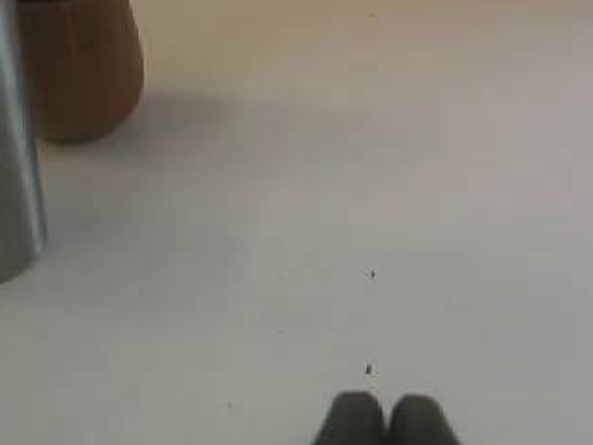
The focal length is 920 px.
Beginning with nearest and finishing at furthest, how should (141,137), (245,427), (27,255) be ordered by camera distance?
(245,427) < (27,255) < (141,137)

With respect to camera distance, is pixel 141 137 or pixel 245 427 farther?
pixel 141 137

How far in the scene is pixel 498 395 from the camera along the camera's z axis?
0.320 metres

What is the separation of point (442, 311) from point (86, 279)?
144mm

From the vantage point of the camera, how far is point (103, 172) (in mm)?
451

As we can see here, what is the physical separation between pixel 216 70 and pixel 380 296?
0.743ft

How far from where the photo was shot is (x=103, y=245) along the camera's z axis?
0.402 meters

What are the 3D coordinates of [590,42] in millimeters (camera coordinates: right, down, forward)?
(184, -113, 569)

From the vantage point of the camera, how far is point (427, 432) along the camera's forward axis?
108mm

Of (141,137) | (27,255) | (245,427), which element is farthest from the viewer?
(141,137)

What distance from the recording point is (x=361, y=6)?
0.622 meters

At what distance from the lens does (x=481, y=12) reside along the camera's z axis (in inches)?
24.05

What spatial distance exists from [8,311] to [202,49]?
0.813ft

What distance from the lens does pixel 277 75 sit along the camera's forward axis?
0.536 m

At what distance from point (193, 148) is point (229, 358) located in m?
0.157

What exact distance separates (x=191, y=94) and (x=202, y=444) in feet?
0.839

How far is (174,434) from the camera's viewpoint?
0.312m

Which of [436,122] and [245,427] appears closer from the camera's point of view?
[245,427]

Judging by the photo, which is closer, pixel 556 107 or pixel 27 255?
pixel 27 255

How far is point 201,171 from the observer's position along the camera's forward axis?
1.479ft

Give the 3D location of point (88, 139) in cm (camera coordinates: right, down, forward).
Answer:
(-10.4, -4.2, 47.7)

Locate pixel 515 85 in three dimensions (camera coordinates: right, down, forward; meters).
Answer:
(0.125, -0.079, 0.522)

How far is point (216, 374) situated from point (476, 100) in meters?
0.249
